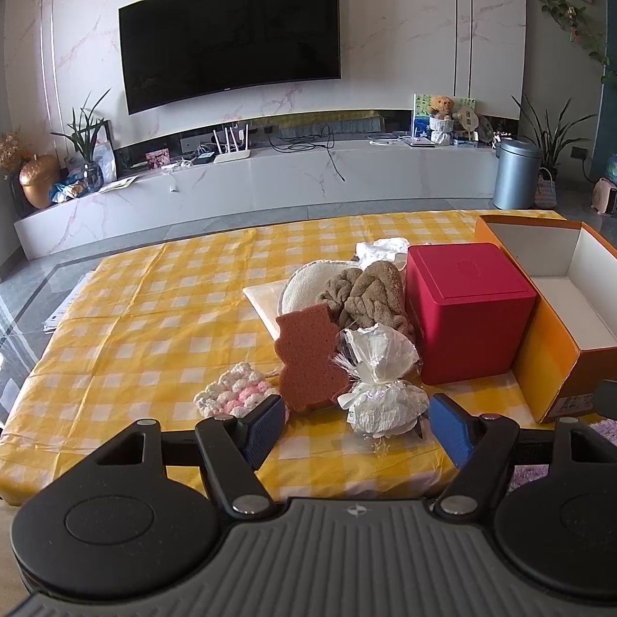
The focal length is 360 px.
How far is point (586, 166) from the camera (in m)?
2.160
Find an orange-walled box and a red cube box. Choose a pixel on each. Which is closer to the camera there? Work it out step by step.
Orange-walled box: pixel (598, 322), depth ≈ 47.9 cm
Red cube box: pixel (469, 303), depth ≈ 33.3 cm
Depths: 33.3 < 47.9
Answer: red cube box
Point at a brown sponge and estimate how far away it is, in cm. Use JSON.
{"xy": [311, 384], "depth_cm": 35.8}
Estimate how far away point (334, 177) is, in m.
1.790
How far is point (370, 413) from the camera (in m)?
0.320
